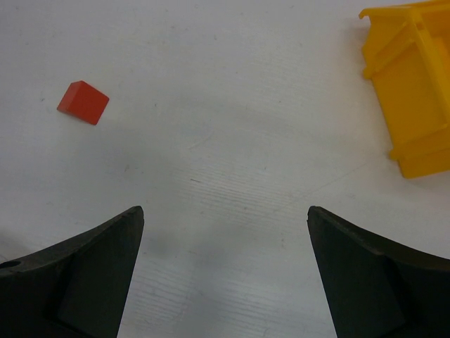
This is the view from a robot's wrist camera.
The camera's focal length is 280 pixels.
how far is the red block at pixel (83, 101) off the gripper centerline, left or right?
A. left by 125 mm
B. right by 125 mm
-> A.
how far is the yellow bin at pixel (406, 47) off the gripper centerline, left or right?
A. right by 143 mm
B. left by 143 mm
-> A.
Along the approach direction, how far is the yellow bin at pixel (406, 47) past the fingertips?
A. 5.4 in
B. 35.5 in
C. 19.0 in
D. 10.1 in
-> A.
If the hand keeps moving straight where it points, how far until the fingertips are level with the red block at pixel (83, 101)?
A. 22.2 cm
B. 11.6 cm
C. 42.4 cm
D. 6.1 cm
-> B.
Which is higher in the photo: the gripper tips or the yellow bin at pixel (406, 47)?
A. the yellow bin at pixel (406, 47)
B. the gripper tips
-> A.
